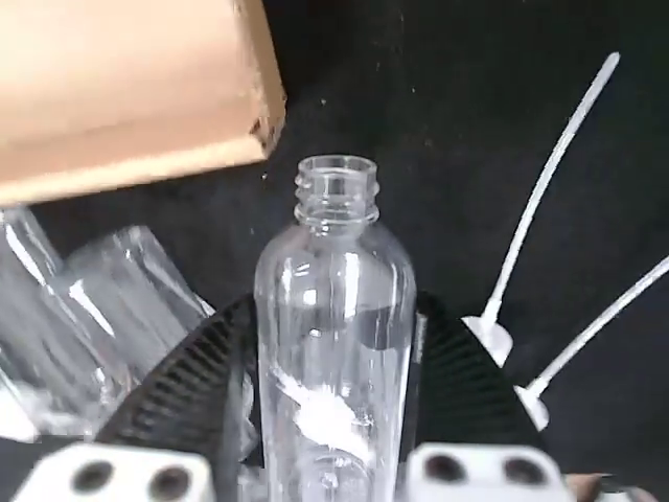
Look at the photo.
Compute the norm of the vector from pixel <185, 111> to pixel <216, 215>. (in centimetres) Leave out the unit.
4.1
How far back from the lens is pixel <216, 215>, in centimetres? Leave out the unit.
18.4
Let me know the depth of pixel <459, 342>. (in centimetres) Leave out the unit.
11.3
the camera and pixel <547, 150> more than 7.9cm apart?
yes
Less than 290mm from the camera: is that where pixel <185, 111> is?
yes
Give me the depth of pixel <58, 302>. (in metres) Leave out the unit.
0.173
